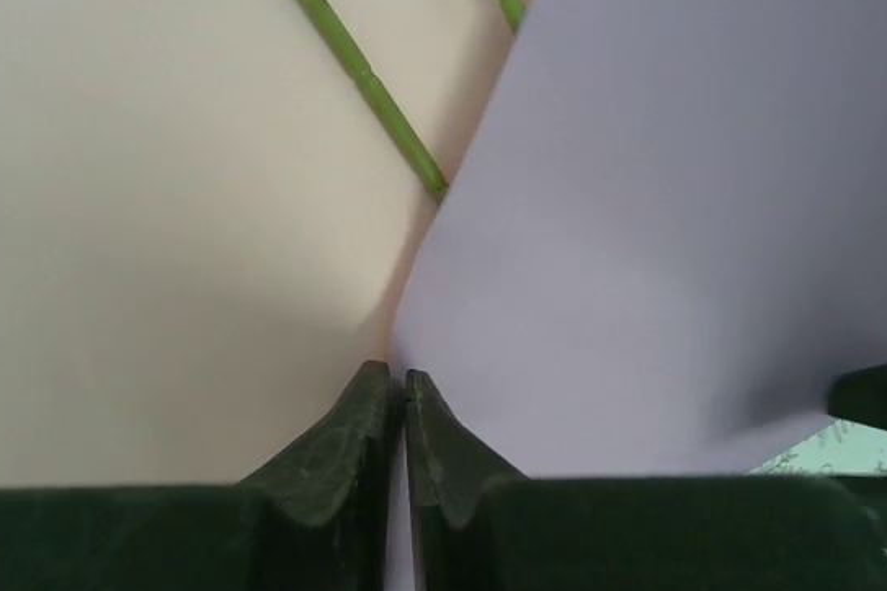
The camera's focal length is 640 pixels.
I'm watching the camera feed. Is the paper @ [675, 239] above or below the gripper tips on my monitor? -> In the photo, the paper @ [675, 239] is above the gripper tips.
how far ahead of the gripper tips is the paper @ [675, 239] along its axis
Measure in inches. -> Close to 1.8 in.
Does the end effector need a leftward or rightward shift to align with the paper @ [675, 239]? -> From what I can see, right.
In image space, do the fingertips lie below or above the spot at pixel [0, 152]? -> In the camera image, the fingertips are below the spot at pixel [0, 152].
